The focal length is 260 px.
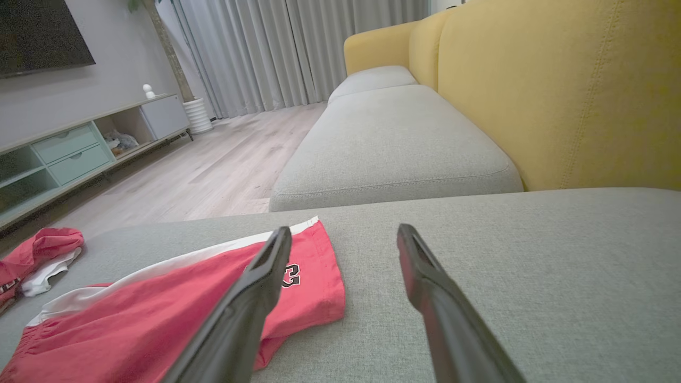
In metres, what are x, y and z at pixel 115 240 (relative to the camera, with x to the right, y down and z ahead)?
(-0.411, 0.050, 0.467)

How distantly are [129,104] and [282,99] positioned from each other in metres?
1.834

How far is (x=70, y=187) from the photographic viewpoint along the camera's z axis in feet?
5.520

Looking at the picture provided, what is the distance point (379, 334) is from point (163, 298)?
20.2cm

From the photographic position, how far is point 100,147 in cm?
190.0

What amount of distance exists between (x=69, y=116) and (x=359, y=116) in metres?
2.487

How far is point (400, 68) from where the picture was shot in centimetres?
212.5

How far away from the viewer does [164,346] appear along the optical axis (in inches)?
7.93

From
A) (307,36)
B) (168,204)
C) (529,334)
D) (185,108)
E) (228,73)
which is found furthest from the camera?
(228,73)

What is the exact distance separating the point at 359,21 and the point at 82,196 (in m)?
3.272

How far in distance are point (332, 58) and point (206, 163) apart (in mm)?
2210

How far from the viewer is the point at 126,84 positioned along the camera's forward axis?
2.459 metres

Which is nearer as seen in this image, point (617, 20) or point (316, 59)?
point (617, 20)

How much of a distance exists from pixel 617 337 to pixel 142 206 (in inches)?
78.12

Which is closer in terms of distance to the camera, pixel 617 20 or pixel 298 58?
pixel 617 20

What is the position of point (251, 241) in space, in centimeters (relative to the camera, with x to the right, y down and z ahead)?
(-10.8, 3.5, 31.8)

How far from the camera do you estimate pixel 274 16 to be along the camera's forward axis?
3106 mm

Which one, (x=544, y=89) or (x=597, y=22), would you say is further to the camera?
(x=544, y=89)

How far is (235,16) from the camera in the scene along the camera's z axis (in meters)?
3.142

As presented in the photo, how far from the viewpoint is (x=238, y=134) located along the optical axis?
2.736 metres

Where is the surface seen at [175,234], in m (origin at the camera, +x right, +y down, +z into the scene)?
(-0.280, 0.036, 0.441)

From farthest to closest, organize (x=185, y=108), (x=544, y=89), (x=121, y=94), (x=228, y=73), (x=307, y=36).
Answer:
(x=228, y=73) → (x=307, y=36) → (x=185, y=108) → (x=121, y=94) → (x=544, y=89)

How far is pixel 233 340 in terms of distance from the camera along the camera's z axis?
0.208 ft
